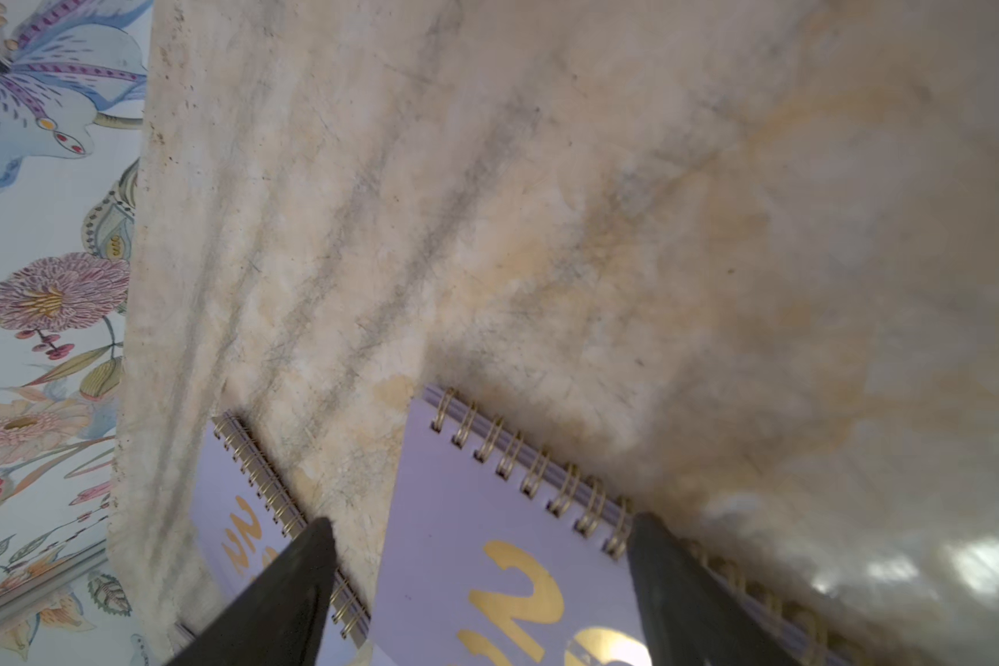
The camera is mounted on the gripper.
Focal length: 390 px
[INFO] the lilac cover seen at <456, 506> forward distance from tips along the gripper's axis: 2.9 centimetres
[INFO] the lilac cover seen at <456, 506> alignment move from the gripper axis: 1.0 centimetres to the left and 2.1 centimetres down
